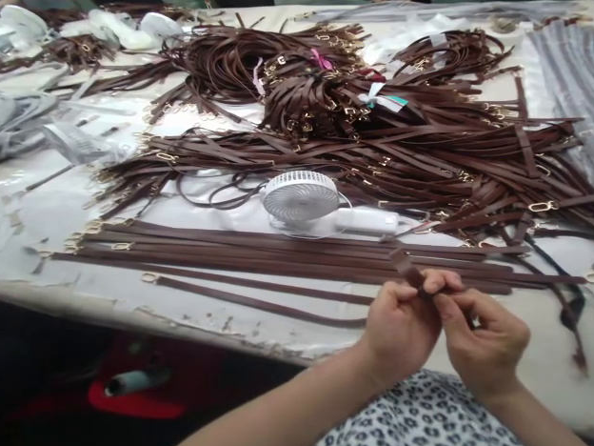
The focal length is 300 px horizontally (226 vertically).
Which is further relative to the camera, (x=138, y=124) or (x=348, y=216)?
(x=138, y=124)

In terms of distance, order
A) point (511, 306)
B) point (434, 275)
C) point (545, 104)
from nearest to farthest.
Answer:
point (434, 275), point (511, 306), point (545, 104)

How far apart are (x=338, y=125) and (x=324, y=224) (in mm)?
383

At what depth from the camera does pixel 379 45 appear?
108.5 cm

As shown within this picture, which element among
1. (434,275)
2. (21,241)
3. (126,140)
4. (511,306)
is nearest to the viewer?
(434,275)

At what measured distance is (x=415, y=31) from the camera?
3.455ft

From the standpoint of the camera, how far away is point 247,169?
894 millimetres

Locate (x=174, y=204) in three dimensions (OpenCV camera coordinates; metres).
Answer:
(-0.348, -0.078, 0.925)

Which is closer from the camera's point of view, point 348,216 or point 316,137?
point 348,216

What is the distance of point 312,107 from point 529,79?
81.7 cm

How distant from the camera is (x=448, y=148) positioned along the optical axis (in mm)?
725

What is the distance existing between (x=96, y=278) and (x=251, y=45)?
1129 mm

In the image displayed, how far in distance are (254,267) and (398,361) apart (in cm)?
51.1

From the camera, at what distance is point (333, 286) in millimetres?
694

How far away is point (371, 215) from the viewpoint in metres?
0.723

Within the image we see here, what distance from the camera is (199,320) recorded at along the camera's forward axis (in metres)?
0.737

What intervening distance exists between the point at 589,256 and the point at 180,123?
4.318 ft

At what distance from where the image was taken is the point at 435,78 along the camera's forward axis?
906mm

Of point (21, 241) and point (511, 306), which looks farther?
point (21, 241)

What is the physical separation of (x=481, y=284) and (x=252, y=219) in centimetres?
57.2

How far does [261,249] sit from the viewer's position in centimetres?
79.5

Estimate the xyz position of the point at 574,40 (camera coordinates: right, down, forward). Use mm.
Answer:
(1053, -915, 882)

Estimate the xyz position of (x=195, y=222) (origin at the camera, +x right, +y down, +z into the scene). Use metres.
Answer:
(-0.271, -0.007, 0.875)
